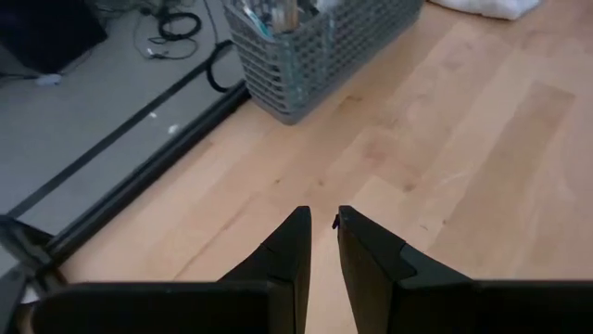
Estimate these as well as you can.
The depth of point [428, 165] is 34.9 cm.
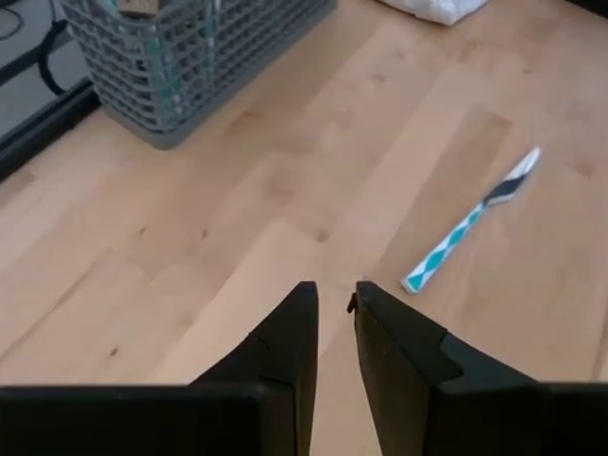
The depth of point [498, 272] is 35.5 cm.
